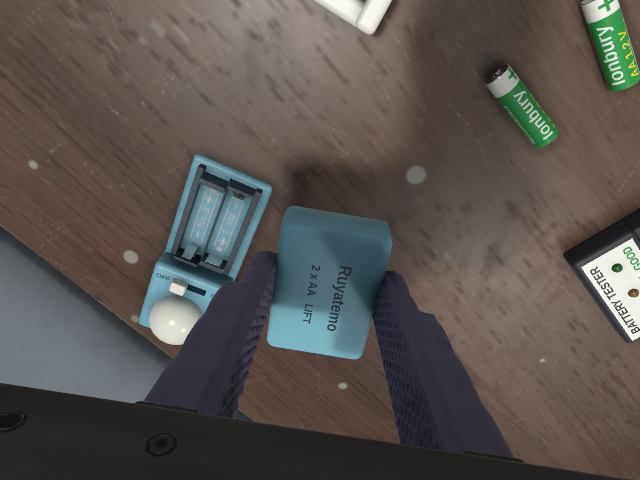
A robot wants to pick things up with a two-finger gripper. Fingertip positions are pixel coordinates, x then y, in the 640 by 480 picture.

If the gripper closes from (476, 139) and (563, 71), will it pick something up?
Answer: Yes

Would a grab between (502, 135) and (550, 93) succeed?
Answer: Yes

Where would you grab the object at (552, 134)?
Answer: [[490, 129], [548, 81]]

